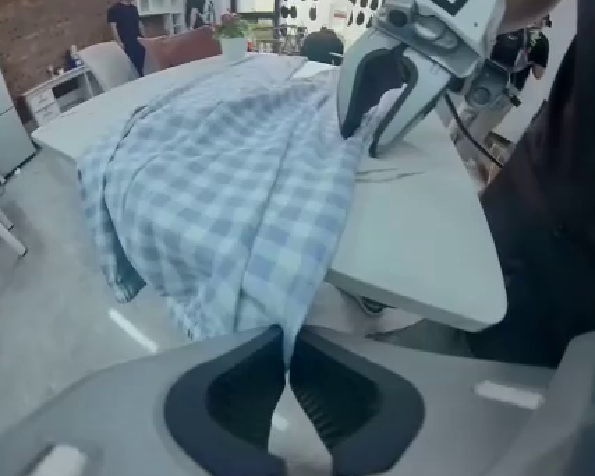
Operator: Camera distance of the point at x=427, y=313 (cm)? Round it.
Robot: roughly 11 cm
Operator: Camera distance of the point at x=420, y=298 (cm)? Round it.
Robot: roughly 11 cm
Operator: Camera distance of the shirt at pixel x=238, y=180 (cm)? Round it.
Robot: roughly 14 cm
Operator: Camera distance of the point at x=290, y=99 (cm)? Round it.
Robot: roughly 25 cm
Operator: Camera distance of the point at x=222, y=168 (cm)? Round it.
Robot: roughly 14 cm
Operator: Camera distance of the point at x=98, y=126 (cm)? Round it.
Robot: roughly 20 cm
